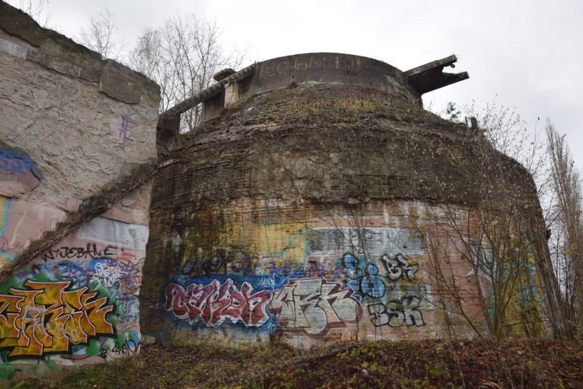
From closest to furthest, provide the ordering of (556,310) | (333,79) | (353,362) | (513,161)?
(353,362), (556,310), (513,161), (333,79)

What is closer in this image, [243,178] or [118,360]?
[118,360]

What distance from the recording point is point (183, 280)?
9.41 m

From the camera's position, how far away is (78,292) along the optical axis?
19.2 feet

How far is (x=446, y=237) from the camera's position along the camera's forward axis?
29.5ft

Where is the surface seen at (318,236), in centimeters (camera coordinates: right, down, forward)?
(56, 88, 888)

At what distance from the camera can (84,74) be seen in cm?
646

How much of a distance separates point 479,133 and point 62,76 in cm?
734

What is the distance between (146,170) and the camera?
686 cm

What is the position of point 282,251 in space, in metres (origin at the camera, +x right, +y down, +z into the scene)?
(-0.19, 1.18, 8.89)

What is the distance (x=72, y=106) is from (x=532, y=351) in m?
7.58

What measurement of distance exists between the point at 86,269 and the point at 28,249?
2.76 ft

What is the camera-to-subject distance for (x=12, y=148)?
5504 mm

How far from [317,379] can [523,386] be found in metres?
2.50

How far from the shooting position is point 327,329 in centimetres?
827

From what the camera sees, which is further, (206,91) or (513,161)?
(206,91)

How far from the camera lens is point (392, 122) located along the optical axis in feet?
34.6

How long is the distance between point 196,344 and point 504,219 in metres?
6.33

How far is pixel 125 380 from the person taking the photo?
589cm

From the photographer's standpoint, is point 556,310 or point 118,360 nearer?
point 118,360

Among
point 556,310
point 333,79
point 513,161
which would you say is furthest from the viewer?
point 333,79

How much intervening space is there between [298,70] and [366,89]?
226 cm

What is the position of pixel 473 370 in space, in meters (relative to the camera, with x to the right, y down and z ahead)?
(2.33, 2.24, 5.45)
